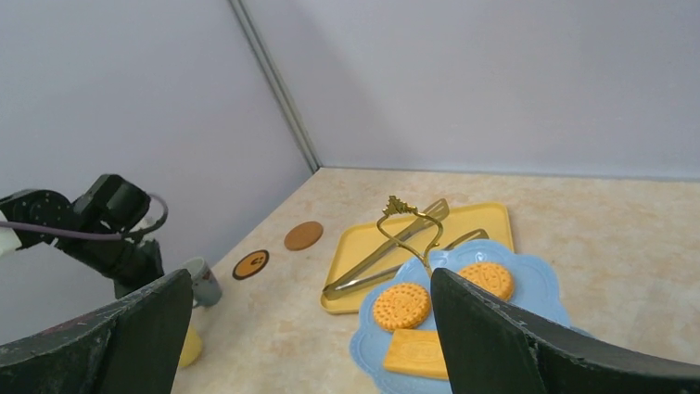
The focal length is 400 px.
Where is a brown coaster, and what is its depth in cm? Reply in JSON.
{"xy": [303, 235], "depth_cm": 87.3}
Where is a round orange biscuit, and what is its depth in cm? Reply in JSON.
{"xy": [401, 305], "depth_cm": 32.4}
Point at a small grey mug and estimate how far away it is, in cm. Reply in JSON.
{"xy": [208, 292], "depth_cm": 79.0}
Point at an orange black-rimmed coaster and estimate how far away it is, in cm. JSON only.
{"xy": [254, 260], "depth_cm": 88.0}
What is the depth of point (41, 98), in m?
0.72
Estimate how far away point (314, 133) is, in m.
1.09
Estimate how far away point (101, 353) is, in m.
0.08
